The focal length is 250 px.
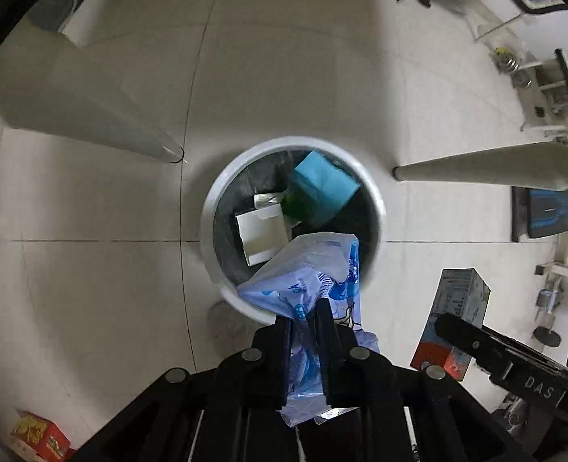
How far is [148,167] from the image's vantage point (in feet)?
1.623

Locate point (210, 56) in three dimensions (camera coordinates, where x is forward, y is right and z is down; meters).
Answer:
(0.482, -0.189, -0.431)

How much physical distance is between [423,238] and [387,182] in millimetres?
199

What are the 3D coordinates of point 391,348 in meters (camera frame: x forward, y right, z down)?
(0.656, 0.331, 0.363)

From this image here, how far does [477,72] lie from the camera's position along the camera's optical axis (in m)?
0.588

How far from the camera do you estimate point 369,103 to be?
1.807ft

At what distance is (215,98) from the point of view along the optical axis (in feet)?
1.648

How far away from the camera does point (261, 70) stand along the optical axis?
50.6 centimetres

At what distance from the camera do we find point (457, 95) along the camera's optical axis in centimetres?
58.8

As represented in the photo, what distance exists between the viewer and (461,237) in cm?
65.4

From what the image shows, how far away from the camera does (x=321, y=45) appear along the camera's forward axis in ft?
1.681

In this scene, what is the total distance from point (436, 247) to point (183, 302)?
712 mm

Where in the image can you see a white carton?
(263, 230)

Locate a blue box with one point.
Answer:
(321, 189)

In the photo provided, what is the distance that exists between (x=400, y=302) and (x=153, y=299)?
66.4 cm

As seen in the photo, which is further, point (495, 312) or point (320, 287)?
point (495, 312)

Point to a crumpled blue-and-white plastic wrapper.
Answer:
[309,266]

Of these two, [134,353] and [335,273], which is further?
[134,353]

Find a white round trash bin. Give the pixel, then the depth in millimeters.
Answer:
[209, 210], 350 millimeters

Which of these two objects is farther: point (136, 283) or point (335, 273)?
point (136, 283)

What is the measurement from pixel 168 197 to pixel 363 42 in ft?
2.163
